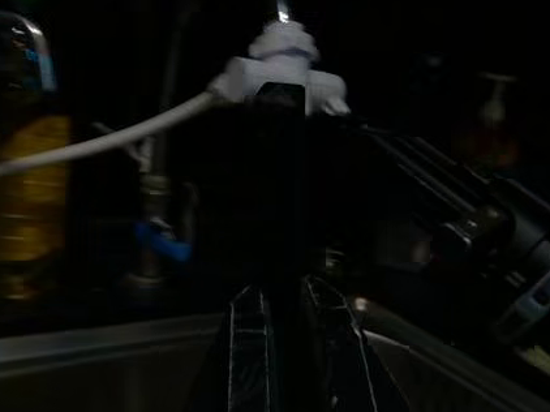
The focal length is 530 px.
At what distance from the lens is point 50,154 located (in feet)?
1.28

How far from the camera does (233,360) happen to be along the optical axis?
0.253 feet

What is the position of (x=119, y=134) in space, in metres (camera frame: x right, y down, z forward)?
(-0.114, -0.052, 0.383)

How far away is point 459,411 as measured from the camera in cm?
48.4

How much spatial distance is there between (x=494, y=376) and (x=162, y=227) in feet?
1.08

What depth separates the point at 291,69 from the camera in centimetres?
31.1

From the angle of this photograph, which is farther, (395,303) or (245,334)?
(395,303)

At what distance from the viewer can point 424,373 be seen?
0.51 meters

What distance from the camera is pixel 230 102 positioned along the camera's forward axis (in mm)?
352

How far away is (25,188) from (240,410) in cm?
40.6

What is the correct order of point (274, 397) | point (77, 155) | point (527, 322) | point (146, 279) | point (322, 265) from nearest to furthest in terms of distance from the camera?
point (274, 397)
point (527, 322)
point (77, 155)
point (146, 279)
point (322, 265)

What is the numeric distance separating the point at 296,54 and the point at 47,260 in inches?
11.12

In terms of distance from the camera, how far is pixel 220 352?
3.13 inches

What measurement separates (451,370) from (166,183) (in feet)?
1.04

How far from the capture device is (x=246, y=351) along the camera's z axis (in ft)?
0.26

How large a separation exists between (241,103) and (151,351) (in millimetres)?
224

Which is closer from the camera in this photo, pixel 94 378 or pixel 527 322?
pixel 527 322

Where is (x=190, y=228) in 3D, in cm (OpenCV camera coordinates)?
(-7.2, 1.9, 44.9)

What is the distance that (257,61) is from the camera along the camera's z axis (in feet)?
1.04

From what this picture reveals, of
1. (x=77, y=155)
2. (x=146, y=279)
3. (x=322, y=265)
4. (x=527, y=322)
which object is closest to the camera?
(x=527, y=322)

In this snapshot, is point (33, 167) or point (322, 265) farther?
point (322, 265)

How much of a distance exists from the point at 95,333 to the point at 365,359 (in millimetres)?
393

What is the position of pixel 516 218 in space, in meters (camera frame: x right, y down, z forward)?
(0.085, 0.004, 0.191)
